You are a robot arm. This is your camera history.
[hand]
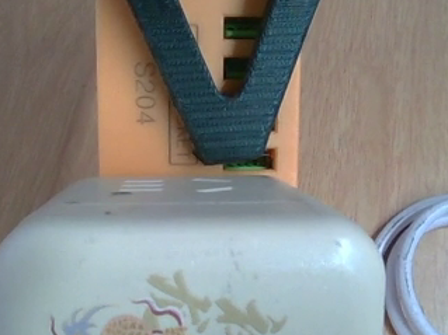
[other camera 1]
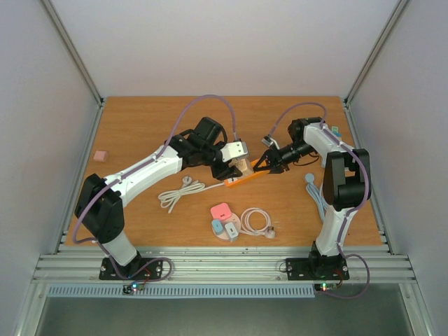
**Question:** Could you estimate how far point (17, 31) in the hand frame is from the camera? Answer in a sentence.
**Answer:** By my estimate, point (17, 31) in the hand frame is 0.317 m from the camera.

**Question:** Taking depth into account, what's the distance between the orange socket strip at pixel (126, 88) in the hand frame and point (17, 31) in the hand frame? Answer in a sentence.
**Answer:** Measured point to point, the orange socket strip at pixel (126, 88) in the hand frame and point (17, 31) in the hand frame are 0.221 m apart.

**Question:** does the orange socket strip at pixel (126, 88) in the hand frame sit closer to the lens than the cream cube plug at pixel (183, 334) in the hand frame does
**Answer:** No

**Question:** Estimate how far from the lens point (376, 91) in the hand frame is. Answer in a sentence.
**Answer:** Seen from the camera, point (376, 91) in the hand frame lies at a depth of 0.317 m.

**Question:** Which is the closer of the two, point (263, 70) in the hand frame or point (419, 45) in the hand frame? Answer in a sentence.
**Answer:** Comparing how far point (263, 70) in the hand frame and point (419, 45) in the hand frame are from the camera, the nearer is point (263, 70) in the hand frame.

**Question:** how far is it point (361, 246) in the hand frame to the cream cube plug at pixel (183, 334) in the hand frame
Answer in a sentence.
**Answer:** The real-world distance between point (361, 246) in the hand frame and the cream cube plug at pixel (183, 334) in the hand frame is approximately 0.027 m.

